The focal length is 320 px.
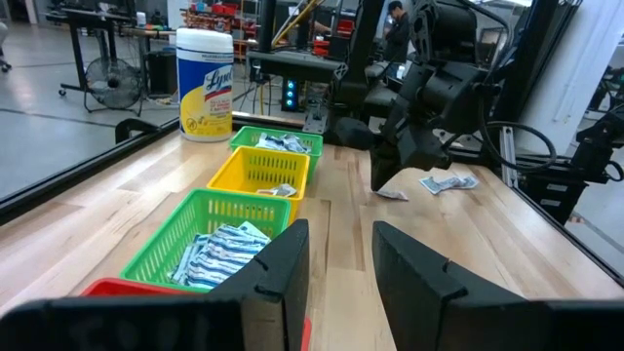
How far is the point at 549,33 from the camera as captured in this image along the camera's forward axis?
639 millimetres

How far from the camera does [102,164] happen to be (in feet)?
1.644

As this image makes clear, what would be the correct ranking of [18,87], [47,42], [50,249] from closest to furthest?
[50,249] → [18,87] → [47,42]

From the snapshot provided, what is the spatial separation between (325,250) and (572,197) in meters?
0.709

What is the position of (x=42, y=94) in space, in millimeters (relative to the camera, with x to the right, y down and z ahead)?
(-2657, -826, 3045)

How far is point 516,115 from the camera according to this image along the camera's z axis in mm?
704

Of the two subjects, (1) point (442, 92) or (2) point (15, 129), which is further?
(2) point (15, 129)

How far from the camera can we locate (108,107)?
2.972 metres

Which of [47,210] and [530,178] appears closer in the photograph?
[47,210]

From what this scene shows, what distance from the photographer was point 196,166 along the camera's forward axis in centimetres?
55.6

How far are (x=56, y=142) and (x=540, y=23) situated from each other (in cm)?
279.1

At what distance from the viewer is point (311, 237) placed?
41.7 centimetres

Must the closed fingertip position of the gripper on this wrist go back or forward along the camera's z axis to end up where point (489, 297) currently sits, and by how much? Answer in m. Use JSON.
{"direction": "back", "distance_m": 0.051}

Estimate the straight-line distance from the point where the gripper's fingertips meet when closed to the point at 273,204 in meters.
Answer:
0.263

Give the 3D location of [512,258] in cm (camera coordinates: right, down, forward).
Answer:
(27.1, 11.0, 43.0)

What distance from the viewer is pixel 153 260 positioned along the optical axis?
28.1 cm

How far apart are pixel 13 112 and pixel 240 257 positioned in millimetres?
3357

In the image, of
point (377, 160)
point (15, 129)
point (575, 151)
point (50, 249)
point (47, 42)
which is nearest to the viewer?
point (50, 249)

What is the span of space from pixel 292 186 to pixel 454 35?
0.995 feet

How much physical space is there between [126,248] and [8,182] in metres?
2.041

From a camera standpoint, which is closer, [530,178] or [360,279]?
[360,279]

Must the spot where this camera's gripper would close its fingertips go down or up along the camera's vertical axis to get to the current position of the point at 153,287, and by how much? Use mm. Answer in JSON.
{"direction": "down", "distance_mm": 60}

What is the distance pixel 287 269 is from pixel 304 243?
0.059ft

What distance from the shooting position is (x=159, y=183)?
48.6 cm

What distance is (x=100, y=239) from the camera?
0.357 meters

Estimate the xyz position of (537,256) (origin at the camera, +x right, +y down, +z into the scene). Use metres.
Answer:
(0.315, 0.110, 0.441)

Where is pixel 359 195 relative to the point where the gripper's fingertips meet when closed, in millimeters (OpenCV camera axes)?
(65, 9, 423)
